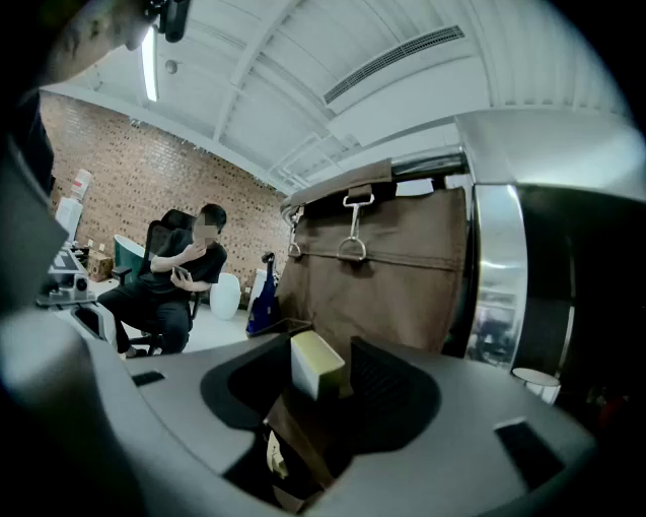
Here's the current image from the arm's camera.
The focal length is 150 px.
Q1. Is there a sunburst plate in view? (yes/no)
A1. no

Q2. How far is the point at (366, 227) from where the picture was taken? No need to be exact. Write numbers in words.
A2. one hundred thirty-seven millimetres

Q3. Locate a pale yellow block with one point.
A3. (315, 368)

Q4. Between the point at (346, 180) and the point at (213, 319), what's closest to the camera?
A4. the point at (346, 180)

